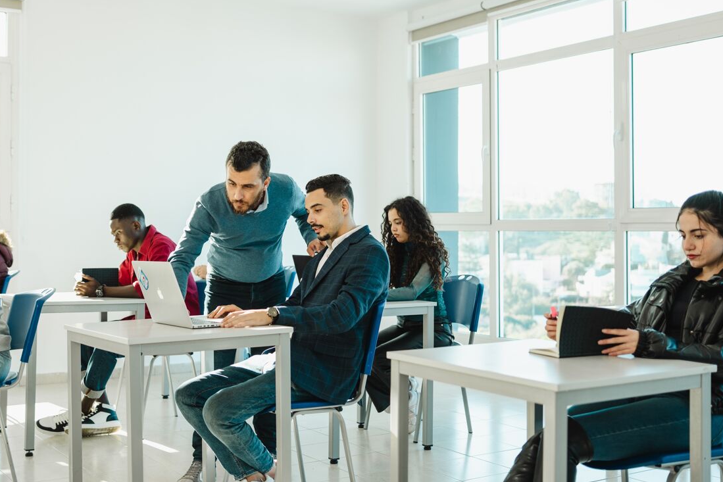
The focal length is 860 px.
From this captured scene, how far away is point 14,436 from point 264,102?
330cm

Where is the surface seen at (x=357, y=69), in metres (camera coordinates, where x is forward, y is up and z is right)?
(7.18, 1.43, -0.03)

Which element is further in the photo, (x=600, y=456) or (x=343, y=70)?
(x=343, y=70)

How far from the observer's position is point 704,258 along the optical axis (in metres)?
2.43

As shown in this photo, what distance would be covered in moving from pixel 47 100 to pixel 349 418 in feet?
9.72

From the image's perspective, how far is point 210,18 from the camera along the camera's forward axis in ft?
21.1

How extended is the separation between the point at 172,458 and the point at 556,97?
353cm

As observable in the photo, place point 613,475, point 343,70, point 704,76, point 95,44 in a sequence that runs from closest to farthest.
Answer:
1. point 613,475
2. point 704,76
3. point 95,44
4. point 343,70

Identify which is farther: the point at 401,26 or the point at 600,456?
the point at 401,26

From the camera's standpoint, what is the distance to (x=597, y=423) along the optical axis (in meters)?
2.20

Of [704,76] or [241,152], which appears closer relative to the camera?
[241,152]

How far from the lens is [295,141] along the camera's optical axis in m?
6.82

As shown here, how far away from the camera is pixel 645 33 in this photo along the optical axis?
517 centimetres

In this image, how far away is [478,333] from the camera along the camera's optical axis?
6.43m

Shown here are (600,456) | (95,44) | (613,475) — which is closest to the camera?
(600,456)

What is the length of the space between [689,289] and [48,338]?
4511mm

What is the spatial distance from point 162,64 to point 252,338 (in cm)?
406

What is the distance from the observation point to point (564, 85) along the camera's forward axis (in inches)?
228

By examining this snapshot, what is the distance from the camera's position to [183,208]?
631cm

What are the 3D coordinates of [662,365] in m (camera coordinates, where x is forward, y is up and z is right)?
(2.08, -0.30, 0.72)

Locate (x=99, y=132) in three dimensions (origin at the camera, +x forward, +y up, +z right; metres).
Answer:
(5.97, 0.75, -1.82)

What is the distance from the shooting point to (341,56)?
708 centimetres

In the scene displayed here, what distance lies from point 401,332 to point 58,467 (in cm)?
173
